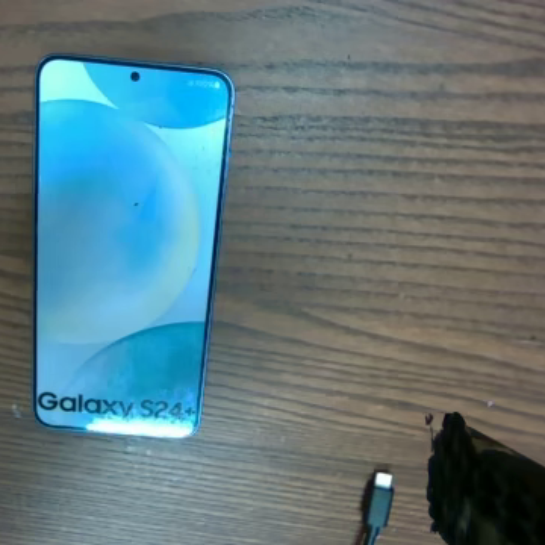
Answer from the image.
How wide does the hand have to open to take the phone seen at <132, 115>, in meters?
approximately 0.073 m
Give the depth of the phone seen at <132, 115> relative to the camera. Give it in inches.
approximately 7.3 in
